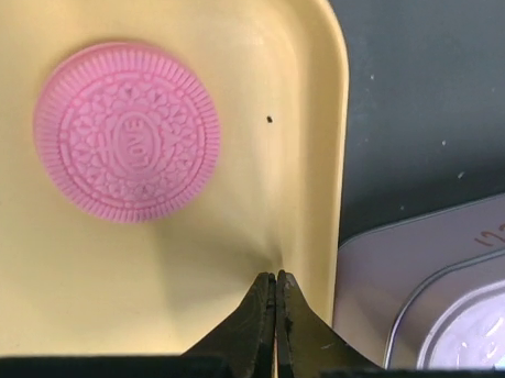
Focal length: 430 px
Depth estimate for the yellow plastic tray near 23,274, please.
I'd estimate 11.4 cm.
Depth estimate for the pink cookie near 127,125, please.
I'd estimate 10.2 cm.
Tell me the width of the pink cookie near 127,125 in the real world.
About 4.3 cm, judging by the image.
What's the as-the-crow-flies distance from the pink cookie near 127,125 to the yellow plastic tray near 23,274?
About 5.0 cm.
